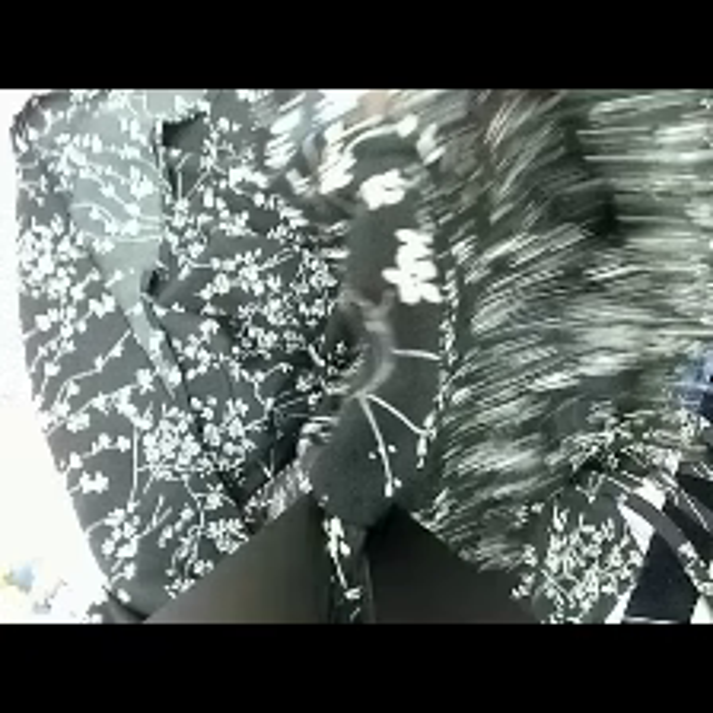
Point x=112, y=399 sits 415mm from the camera.
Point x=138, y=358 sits 428mm from the camera.
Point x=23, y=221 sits 468mm from the camera.
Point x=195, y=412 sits 409mm from the camera.
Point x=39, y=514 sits 418mm from the camera.
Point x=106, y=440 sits 404mm from the camera.
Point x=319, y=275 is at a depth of 412mm.
